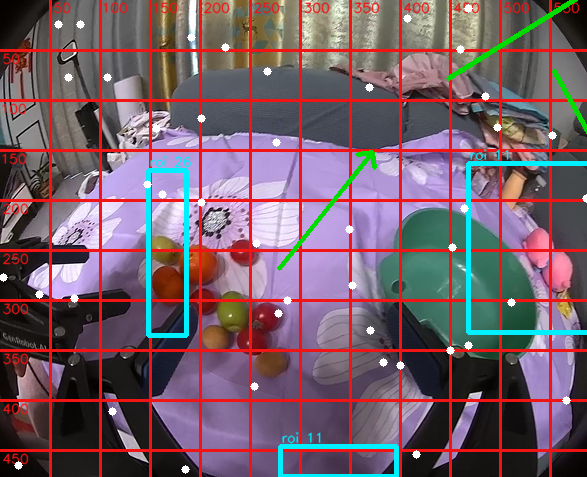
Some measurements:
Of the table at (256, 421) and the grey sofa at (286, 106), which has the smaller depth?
The table
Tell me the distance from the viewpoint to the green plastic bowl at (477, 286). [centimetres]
23.3 centimeters
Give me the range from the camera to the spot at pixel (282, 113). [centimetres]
57.6 centimeters
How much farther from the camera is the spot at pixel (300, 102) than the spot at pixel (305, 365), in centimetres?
37.9 centimeters
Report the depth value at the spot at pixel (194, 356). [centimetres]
17.4 centimeters
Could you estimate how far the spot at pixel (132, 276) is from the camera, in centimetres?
22.3 centimeters
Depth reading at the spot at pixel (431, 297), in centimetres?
23.6 centimeters
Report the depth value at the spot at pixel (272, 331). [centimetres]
20.5 centimeters
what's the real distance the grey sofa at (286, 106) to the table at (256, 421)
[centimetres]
67.8 centimeters
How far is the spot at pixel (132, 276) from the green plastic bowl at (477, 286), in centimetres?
45.4 centimeters
